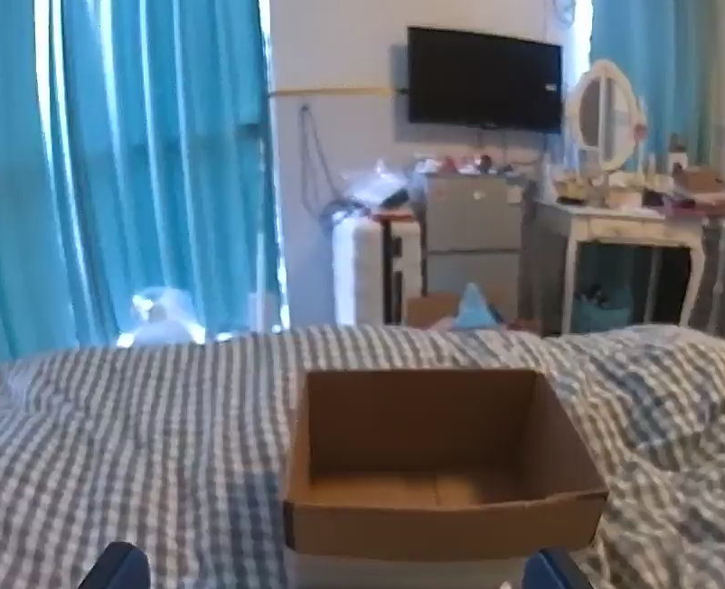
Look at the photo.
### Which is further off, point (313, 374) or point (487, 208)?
point (487, 208)

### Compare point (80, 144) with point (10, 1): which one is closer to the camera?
point (10, 1)

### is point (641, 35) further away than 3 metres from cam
nope

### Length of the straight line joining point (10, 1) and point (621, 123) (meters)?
2.49 metres

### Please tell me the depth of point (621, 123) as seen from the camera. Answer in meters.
2.25 metres

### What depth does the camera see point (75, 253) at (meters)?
2.12 metres

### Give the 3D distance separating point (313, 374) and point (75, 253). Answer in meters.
2.03 metres

